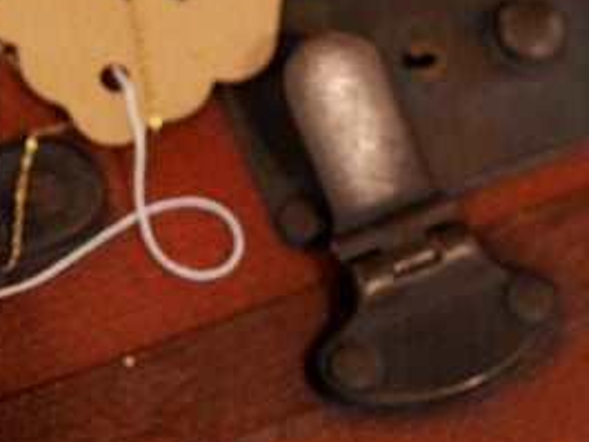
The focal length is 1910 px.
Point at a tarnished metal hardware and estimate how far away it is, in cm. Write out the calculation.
Location: (401, 249)
Edge pixels: (316, 36), (458, 392)
Size in pixels = sqrt((458 - 316)^2 + (392 - 36)^2) = 383 px
Physical size ≈ 6.0 cm
Depth = focal length * physical size / size in pixels = 1910 * 6.0 / 383 = 29.9 cm
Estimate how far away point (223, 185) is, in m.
0.310
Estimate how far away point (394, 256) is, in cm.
29.7
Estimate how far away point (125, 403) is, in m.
0.297
